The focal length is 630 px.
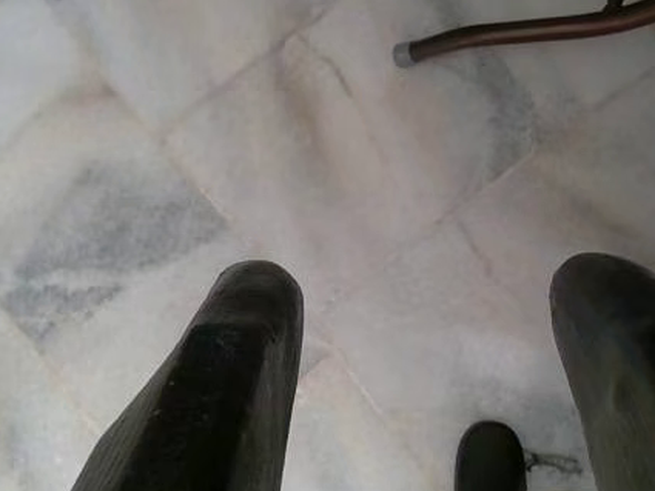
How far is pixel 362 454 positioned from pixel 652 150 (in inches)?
17.01

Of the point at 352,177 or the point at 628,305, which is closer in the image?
the point at 628,305

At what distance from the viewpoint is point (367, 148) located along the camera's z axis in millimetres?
679

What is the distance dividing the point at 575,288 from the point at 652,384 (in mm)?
27

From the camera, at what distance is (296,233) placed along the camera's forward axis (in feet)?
2.212

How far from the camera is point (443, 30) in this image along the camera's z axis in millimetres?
689

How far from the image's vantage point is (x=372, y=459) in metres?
0.626

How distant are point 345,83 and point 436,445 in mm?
391

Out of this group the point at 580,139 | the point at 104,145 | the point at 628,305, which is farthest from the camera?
the point at 104,145

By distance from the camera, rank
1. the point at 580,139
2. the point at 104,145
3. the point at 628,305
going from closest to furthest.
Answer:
1. the point at 628,305
2. the point at 580,139
3. the point at 104,145

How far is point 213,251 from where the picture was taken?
683 millimetres

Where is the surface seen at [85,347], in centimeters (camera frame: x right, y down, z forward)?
(-25.1, 10.7, 68.8)

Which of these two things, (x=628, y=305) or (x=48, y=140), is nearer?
(x=628, y=305)

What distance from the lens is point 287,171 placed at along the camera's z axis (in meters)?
0.687

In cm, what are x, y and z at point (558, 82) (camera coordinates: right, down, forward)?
(24.5, -17.4, 66.0)

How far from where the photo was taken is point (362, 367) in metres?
0.642

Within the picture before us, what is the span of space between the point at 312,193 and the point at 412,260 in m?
0.128

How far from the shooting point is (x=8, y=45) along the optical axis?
0.758m

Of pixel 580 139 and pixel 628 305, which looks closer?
pixel 628 305

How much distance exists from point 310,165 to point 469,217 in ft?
0.580

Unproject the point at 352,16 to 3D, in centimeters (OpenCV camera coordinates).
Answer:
(2.8, -25.2, 70.6)

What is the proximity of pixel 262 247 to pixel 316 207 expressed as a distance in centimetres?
7.0

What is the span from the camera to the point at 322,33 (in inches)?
27.84
